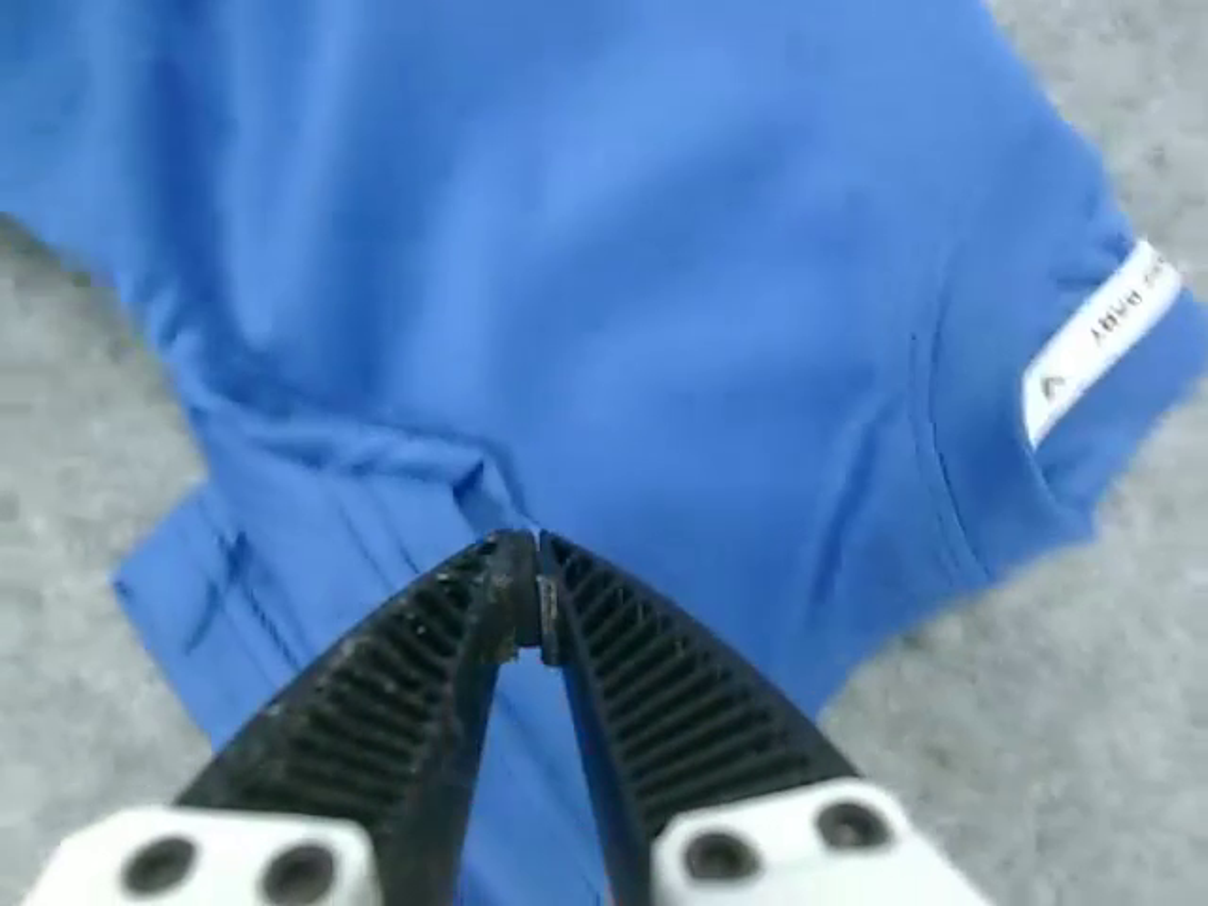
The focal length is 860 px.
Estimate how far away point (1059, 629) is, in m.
0.206
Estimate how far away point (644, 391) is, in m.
0.168
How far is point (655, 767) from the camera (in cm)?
8.8
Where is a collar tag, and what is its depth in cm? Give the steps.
Pixel: (1105, 333)
Edge pixels: (1024, 421), (1165, 261)
Size in the image = √((1165 − 1024)² + (421 − 261)²) = 213 px
Physical size ≈ 4.7 cm
Distance from the camera = focal length × physical size ÷ size in the image = 860 × 4.7 ÷ 213 = 19.0 cm
